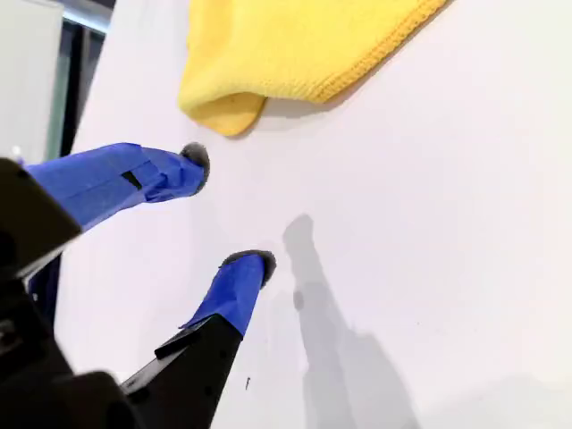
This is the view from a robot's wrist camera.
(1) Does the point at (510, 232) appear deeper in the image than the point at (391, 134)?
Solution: No
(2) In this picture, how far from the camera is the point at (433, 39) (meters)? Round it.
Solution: 0.13 m
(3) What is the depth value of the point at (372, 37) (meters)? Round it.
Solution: 0.14 m
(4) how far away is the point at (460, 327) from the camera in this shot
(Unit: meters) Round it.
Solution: 0.11 m
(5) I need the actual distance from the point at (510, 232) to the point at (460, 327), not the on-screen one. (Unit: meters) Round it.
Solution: 0.03 m
